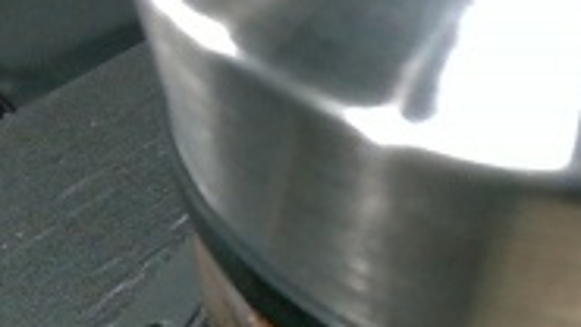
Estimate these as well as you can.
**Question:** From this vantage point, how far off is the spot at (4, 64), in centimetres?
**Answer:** Around 88.3 centimetres

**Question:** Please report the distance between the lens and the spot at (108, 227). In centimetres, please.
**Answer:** Around 22.5 centimetres

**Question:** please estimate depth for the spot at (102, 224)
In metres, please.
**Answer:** Around 0.226 metres

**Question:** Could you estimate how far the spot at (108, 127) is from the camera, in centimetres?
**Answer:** Around 25.6 centimetres

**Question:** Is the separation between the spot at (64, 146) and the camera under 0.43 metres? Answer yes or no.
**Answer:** Yes

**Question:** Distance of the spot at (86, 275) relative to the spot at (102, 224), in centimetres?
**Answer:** Around 1.9 centimetres

